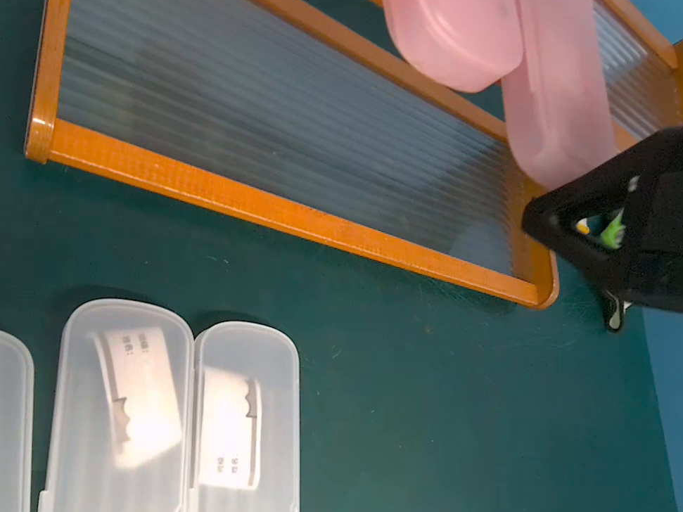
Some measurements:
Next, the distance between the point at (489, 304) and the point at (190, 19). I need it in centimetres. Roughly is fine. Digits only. 35
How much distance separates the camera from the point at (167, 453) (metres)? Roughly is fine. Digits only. 0.24
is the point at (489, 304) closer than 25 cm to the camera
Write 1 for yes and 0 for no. 0
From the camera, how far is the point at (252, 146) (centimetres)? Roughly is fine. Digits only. 33
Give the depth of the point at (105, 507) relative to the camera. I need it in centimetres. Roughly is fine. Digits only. 21
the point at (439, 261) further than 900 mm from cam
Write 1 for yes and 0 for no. 0
